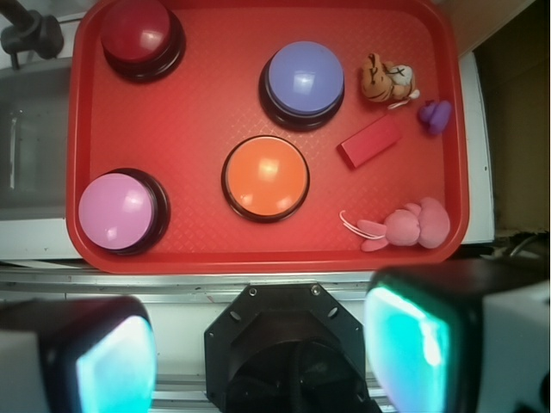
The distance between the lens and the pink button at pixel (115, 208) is 24.9 cm.
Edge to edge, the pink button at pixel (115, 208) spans 6.9 cm.
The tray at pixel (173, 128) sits 28.8 cm from the camera.
